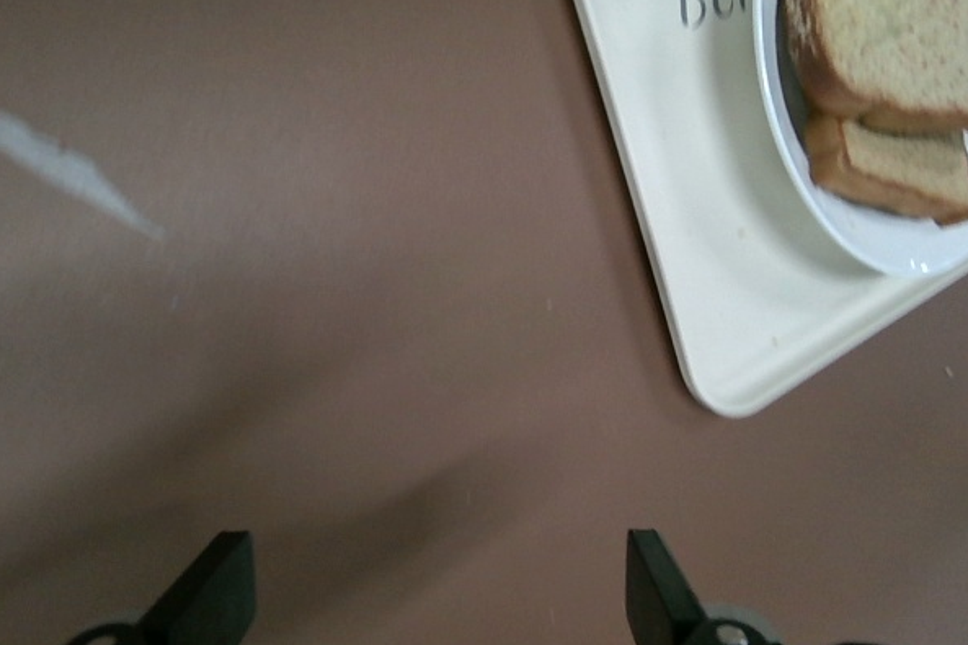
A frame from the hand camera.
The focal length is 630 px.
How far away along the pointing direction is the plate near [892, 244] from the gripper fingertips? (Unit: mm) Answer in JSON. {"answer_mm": 166}
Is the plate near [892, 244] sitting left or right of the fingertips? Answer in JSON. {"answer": "right"}
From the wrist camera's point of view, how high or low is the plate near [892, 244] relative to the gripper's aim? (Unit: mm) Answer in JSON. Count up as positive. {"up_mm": 79}
